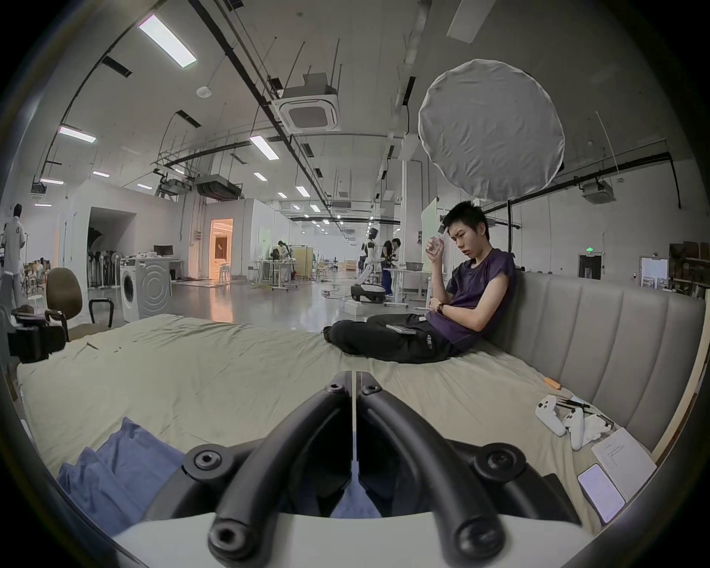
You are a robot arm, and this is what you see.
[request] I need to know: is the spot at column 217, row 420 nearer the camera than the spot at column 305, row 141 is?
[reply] Yes.
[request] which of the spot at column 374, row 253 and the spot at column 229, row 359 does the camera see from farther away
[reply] spot at column 374, row 253
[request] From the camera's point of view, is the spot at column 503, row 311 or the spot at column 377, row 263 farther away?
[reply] spot at column 377, row 263
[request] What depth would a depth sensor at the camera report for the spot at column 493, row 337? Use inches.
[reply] 32.7
